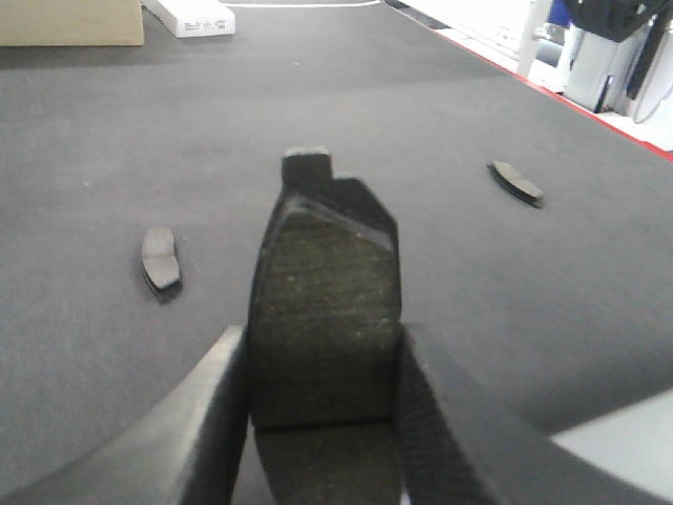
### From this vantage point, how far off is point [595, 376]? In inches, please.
19.4

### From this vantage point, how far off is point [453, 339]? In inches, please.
19.7

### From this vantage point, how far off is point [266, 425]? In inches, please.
4.8

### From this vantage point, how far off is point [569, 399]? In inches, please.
18.7

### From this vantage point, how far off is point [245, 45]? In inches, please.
46.0

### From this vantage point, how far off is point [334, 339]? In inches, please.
4.6

